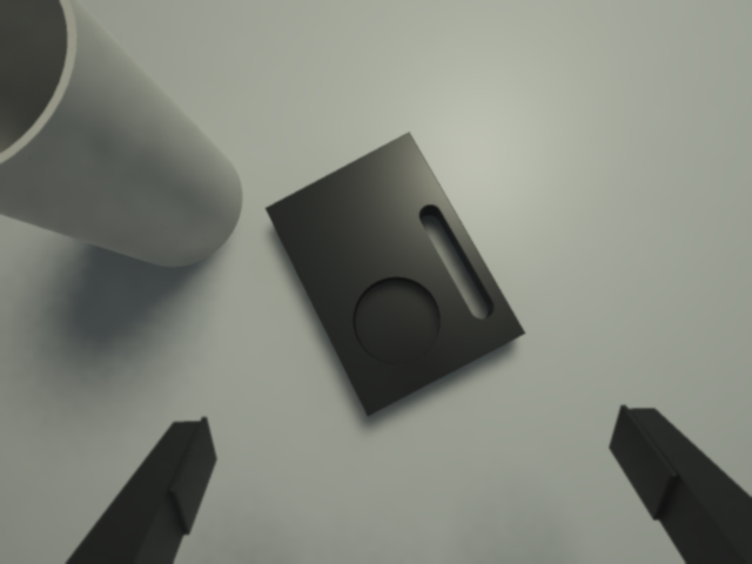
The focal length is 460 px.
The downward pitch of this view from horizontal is 80 deg.
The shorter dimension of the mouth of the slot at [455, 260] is 0.4 in.
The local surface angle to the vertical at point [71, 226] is 0 deg.
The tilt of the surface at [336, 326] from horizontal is 0 deg.
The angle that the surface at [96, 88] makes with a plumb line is 0 deg.
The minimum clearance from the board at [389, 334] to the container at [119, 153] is 0.8 in.
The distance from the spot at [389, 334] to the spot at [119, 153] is 5.1 in.
